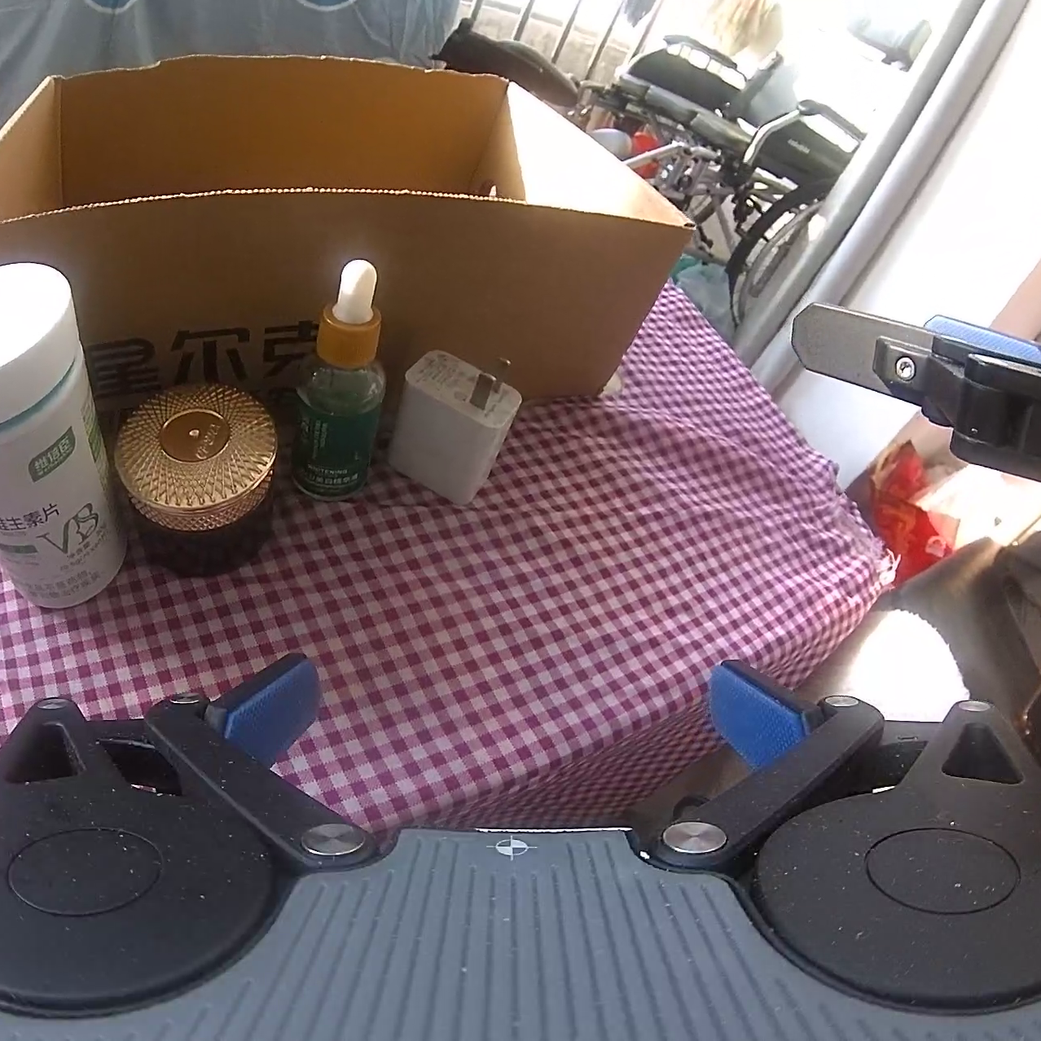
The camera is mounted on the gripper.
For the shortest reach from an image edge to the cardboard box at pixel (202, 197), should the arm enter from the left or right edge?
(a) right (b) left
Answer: b
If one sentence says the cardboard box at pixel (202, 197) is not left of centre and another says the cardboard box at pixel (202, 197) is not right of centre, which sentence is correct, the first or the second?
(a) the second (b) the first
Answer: a
